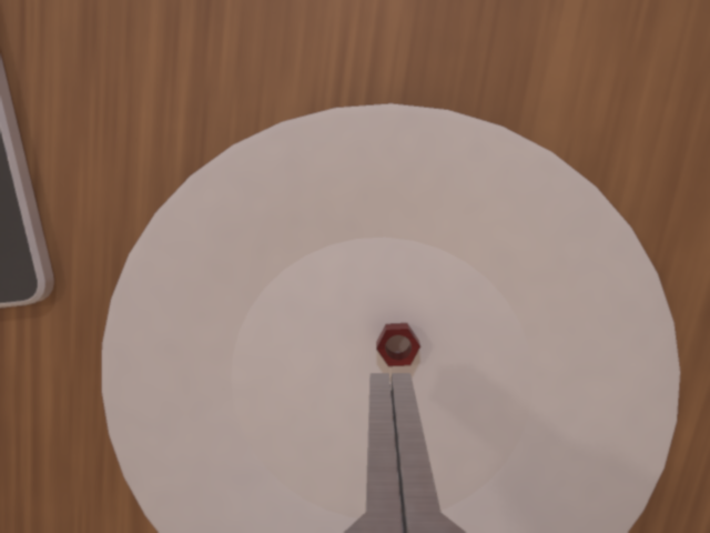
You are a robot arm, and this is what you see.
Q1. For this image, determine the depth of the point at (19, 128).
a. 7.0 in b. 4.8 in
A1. a.

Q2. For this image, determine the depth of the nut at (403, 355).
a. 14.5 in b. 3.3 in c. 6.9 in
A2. c.

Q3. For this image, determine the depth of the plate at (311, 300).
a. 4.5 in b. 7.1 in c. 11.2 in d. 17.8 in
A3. b.

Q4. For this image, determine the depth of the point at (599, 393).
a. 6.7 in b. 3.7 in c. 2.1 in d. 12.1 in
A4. a.

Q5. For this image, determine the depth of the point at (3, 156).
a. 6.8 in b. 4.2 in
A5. a.

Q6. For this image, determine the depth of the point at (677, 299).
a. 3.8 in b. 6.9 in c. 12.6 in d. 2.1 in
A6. b.

